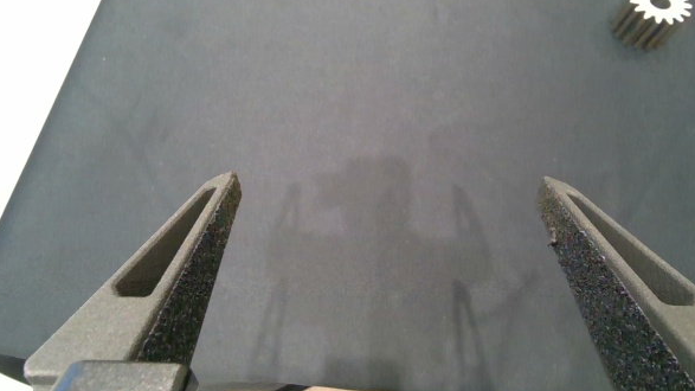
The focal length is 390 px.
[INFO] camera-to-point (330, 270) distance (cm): 23.5
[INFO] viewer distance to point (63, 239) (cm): 24.6
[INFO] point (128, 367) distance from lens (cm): 6.2
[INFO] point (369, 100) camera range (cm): 28.1
